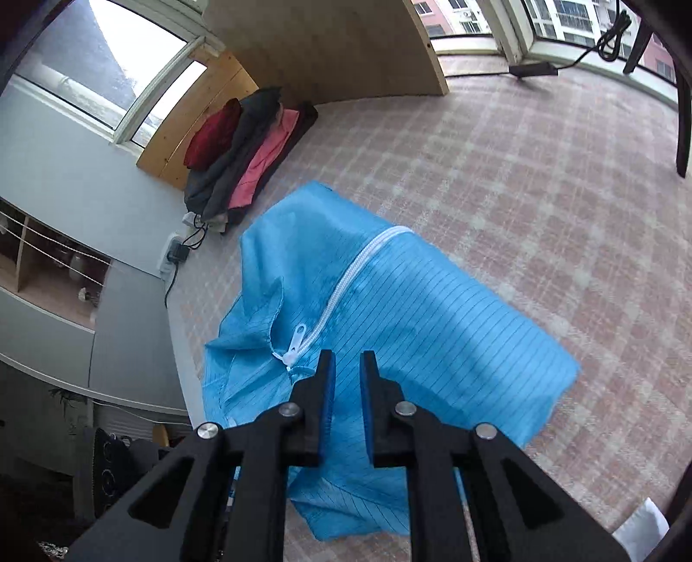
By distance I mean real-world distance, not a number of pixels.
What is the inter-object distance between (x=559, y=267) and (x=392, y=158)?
0.730 ft

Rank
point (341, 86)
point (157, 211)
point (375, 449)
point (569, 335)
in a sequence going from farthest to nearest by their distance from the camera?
point (157, 211), point (341, 86), point (569, 335), point (375, 449)

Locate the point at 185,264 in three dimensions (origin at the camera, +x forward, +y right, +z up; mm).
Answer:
(609, -424, 62)

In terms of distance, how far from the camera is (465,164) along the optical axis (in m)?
0.223

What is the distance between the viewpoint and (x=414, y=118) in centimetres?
29.4

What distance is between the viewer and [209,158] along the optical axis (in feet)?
1.286

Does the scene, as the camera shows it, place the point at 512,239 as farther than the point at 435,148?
No

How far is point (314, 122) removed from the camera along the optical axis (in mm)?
455

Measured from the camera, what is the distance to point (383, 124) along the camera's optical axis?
326mm

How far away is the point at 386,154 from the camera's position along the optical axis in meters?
0.297

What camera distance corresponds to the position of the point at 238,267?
0.412 metres

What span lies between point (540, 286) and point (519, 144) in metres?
0.149

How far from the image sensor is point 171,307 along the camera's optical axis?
1.900 feet

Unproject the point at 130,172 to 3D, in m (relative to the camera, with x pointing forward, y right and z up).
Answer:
(0.511, -0.608, 0.326)

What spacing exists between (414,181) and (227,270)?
340 millimetres

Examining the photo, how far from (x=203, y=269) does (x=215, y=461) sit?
53.6 cm

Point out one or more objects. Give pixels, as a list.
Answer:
- wooden panel [346, 48]
- tripod leg [684, 103]
- garment [432, 328]

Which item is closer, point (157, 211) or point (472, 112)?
point (472, 112)
